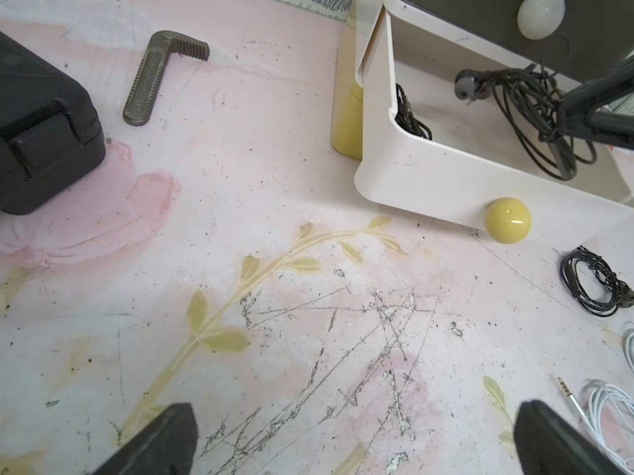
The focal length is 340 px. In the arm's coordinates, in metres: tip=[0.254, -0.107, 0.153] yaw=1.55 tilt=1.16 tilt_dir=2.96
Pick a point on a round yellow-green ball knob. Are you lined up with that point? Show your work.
Round yellow-green ball knob: at (508, 215)
Where the gripper would land, going straight down: (278, 470)
Error right in the picture ≈ 0.113 m
Error up in the picture ≈ 0.121 m
Picture right, in the arm's axes = (cos(yaw), sin(yaw)) = (cos(1.55), sin(1.55)) = (0.021, 1.000)
Picture up, in the arm's axes = (-sin(yaw), cos(yaw)) = (-1.000, 0.021)
Move = error right × picture right + error up × picture up = 0.113 × (0.021, 1.000) + 0.121 × (-1.000, 0.021) = (-0.119, 0.116) m
Target = tip + move = (0.254, -0.107) + (-0.119, 0.116) = (0.135, 0.009) m
Length of the move = √((-0.119)² + 0.116²) = 0.166 m
Lined up (within 0.02 m)? 0.166 ≥ 0.02, so no
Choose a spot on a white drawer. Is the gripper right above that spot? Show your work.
White drawer: at (441, 177)
Where the gripper would land, going straight down: (278, 470)
Error right in the picture ≈ 0.064 m
Error up in the picture ≈ 0.135 m
Picture right, in the arm's axes = (cos(yaw), sin(yaw)) = (cos(1.55), sin(1.55)) = (0.021, 1.000)
Picture up, in the arm's axes = (-sin(yaw), cos(yaw)) = (-1.000, 0.021)
Move = error right × picture right + error up × picture up = 0.064 × (0.021, 1.000) + 0.135 × (-1.000, 0.021) = (-0.134, 0.067) m
Target = tip + move = (0.254, -0.107) + (-0.134, 0.067) = (0.120, -0.040) m
Length of the move = √((-0.134)² + 0.067²) = 0.150 m
Lined up (within 0.02 m)? 0.150 ≥ 0.02, so no
